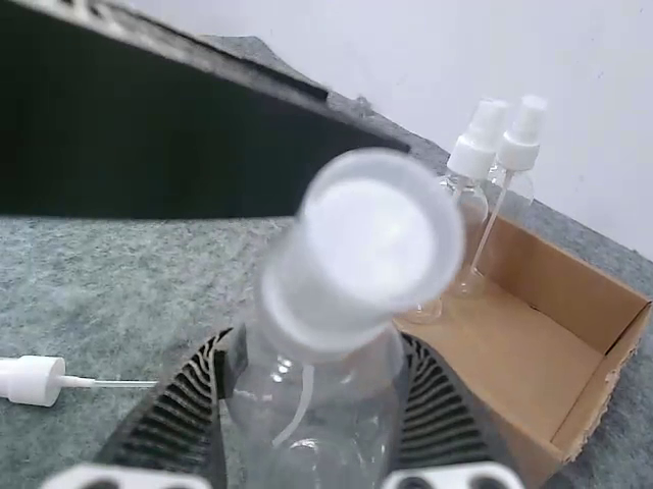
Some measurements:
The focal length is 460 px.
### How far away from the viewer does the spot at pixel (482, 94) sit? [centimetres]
49.4

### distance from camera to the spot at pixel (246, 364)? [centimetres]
10.3

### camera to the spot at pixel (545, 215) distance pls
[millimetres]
486

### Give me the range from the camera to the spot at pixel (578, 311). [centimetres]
35.3

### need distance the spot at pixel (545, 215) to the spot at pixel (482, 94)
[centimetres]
14.5

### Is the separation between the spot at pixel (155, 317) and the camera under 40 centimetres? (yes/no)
Yes

